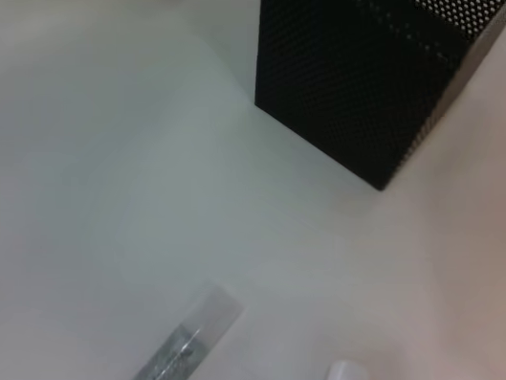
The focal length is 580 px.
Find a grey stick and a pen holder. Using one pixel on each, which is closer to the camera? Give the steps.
Grey stick: pixel (181, 345), depth ≈ 22.8 cm
Pen holder: pixel (363, 78), depth ≈ 20.4 cm
Comparison: 20.4 < 22.8
Closer: pen holder
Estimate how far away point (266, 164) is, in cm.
26.2
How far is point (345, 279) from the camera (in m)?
0.239
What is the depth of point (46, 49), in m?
0.294
